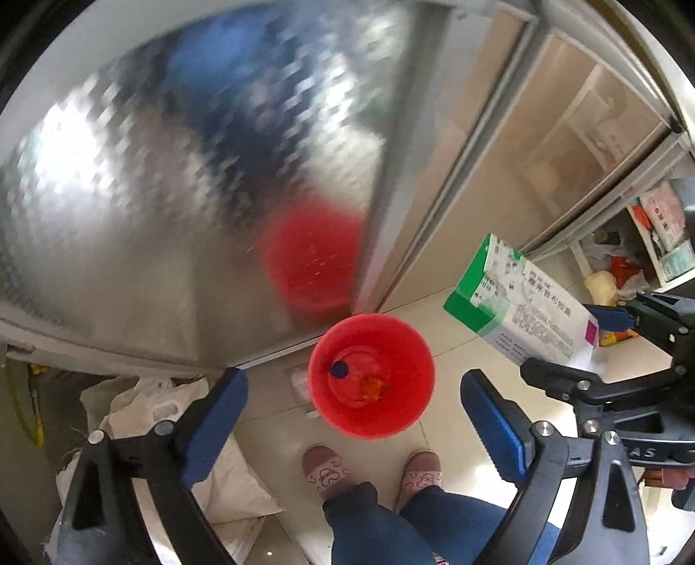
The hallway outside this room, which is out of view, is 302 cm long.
depth of the red bin at 372,376
(in inches) Digits only.
=> 23.1
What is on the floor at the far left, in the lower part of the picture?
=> Whitish bags
Which is farther out, the spot at 522,440 or the spot at 468,429?
=> spot at 468,429
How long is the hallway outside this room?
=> 302 cm
What's the z-distance of the small blue cap at 338,369 from the camera, in inches? Digits only.
=> 22.1
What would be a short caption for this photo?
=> Gripper holding a box near a bin
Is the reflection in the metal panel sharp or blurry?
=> Blurry
